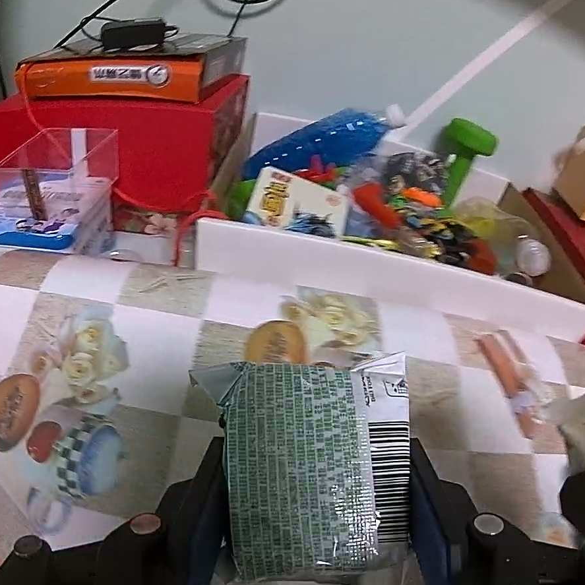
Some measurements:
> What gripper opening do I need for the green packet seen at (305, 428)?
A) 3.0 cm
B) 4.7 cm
B)
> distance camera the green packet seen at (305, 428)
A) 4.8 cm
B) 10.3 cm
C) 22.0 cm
B)
